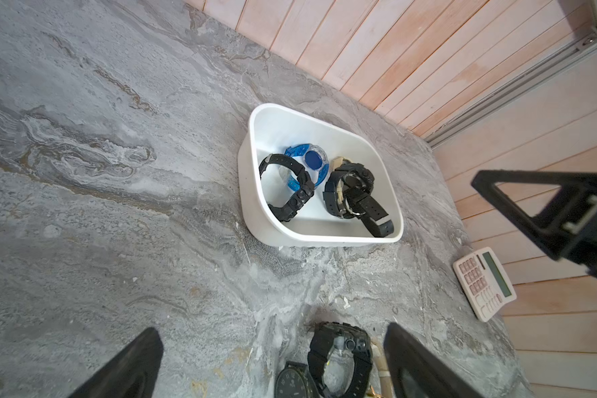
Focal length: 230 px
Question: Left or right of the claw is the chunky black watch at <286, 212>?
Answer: Right

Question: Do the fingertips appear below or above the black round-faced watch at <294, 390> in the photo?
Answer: Above

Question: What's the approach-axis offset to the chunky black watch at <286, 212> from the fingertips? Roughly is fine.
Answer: 17 cm

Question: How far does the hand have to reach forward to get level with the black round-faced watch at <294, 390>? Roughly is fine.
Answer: 5 cm

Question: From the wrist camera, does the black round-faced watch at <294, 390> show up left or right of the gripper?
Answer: Right

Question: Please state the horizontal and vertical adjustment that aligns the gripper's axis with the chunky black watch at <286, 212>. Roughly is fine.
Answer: 2 cm to the right, then 4 cm down

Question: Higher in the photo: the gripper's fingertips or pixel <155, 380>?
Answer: The gripper's fingertips

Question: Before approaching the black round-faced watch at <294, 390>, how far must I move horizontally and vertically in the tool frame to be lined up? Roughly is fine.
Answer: 2 cm to the right, then 14 cm down

